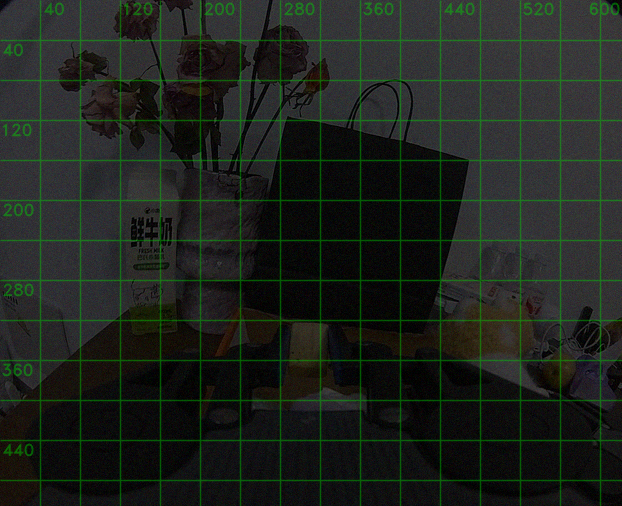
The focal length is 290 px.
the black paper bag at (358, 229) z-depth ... 14 inches.
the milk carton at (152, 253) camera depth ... 13 inches.
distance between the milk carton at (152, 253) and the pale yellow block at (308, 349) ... 12 inches.
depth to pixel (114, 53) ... 15 inches.
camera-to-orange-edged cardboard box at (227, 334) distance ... 12 inches.
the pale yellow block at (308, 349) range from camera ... 5 inches.
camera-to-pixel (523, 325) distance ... 7 inches.
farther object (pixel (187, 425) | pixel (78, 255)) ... Pixel (78, 255).
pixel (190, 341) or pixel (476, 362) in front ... Pixel (476, 362).
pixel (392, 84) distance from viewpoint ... 16 inches.
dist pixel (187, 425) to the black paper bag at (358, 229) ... 13 inches.
